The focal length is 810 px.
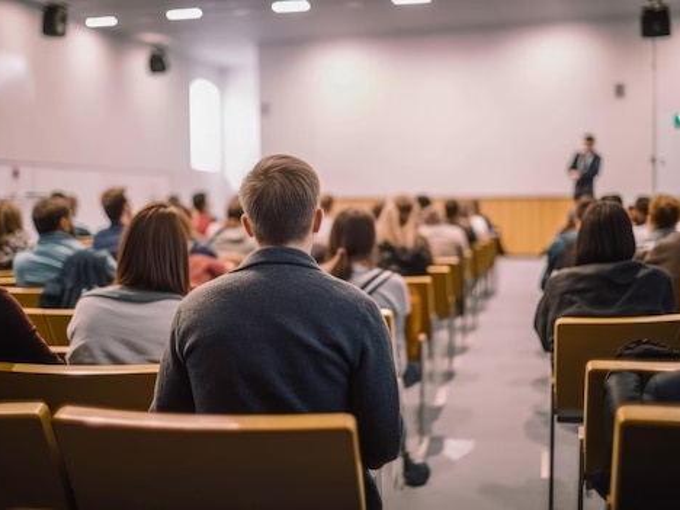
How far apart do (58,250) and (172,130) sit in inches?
456

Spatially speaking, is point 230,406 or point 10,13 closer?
point 230,406

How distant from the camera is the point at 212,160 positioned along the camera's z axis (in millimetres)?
17721

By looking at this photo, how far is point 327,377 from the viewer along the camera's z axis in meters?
1.59

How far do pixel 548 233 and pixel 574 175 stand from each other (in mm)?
2256

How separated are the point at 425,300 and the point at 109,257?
165cm

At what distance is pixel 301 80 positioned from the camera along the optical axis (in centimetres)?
1510

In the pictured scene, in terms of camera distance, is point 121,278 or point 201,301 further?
point 121,278

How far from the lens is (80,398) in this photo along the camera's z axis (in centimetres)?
195

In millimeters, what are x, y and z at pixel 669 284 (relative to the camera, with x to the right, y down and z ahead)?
(1299, 115, 3240)

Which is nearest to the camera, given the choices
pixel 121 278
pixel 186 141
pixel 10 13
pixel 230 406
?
pixel 230 406

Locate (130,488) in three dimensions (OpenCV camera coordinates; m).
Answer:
(-0.37, 0.41, 1.41)

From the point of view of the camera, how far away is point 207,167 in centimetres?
1739

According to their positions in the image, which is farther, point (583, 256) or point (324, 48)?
point (324, 48)

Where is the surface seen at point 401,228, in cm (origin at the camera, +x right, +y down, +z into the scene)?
(40, -17, 526)

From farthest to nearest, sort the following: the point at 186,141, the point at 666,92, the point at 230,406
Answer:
the point at 186,141, the point at 666,92, the point at 230,406

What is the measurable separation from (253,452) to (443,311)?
167 inches

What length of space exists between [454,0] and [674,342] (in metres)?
10.4

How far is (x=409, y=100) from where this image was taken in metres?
14.6

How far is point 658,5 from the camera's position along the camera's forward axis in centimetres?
1184

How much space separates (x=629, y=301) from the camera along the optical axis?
321cm

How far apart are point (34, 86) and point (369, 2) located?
16.9 ft

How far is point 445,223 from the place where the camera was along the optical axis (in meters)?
8.29
